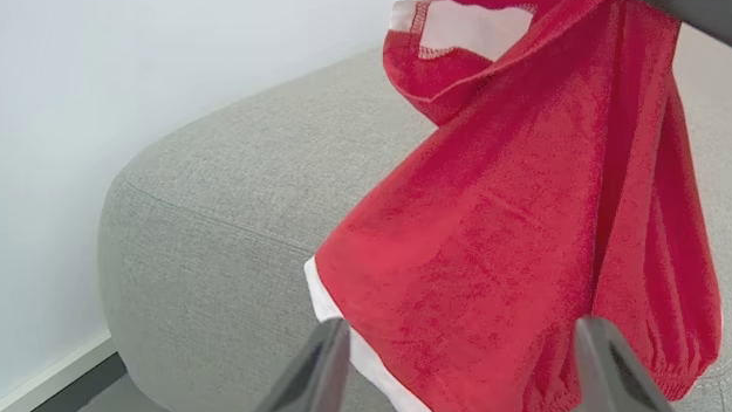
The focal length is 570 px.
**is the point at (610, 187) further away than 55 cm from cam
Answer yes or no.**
No.

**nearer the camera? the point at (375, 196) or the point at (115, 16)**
The point at (375, 196).

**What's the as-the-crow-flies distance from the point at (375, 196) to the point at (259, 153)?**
Around 20.4 cm.

